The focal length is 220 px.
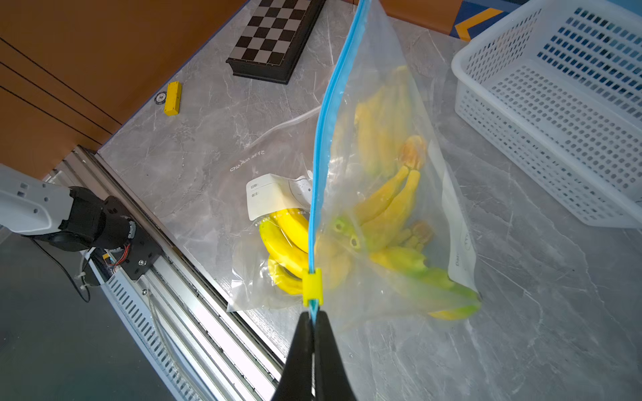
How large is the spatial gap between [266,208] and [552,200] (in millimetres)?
465

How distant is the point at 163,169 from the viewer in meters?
0.519

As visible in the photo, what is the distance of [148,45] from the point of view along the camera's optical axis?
23.12 inches

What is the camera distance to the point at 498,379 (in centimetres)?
30.5

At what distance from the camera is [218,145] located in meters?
0.517

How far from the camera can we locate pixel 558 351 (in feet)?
1.001

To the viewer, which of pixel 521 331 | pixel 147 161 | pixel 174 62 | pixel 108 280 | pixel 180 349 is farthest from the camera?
pixel 174 62

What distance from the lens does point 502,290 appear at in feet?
1.108

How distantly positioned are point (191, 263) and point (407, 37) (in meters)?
0.671

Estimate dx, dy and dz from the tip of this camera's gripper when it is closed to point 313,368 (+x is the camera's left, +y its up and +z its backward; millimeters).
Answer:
(1, 1, 26)

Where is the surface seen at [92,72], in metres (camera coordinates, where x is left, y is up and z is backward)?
(0.530, 0.275, -0.535)

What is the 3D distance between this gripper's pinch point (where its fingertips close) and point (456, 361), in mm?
345

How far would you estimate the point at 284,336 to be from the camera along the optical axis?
1.193 feet

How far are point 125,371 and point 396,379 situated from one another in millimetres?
445

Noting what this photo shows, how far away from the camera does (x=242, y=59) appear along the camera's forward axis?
0.547 metres

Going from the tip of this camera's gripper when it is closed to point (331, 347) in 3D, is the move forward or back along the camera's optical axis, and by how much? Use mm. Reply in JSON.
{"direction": "back", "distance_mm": 22}

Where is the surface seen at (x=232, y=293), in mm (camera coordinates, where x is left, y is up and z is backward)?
(121, -134, -333)

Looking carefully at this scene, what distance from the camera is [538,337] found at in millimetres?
313

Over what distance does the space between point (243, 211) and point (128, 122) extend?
43.1cm

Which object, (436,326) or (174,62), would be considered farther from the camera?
(174,62)

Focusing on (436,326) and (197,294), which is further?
(197,294)

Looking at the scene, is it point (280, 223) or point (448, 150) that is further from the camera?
point (448, 150)

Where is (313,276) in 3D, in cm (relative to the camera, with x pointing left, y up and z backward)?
(0.0, -3.4, -10.1)

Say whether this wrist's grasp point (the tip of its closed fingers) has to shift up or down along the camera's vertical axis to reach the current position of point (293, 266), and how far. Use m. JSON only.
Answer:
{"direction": "down", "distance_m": 0.040}

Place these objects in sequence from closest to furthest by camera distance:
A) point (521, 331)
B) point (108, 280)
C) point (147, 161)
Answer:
point (521, 331), point (108, 280), point (147, 161)

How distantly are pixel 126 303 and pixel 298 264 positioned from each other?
362mm

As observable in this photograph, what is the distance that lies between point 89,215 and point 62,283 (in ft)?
0.680
